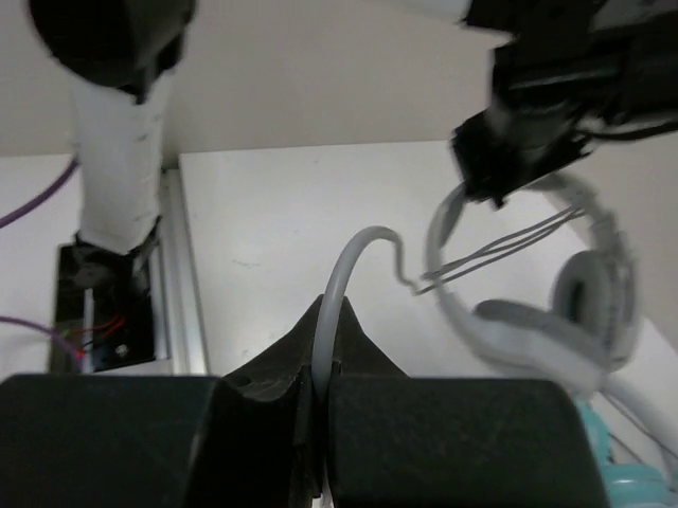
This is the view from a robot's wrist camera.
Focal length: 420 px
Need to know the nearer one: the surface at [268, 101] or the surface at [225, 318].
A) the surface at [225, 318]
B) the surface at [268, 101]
A)
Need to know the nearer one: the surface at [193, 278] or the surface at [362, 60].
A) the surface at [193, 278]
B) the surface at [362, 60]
A)
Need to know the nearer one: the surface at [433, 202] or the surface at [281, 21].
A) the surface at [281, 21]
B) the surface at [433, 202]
A)
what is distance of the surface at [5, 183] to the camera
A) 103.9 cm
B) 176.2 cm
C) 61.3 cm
C)
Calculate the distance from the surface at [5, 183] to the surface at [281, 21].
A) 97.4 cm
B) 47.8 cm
B)
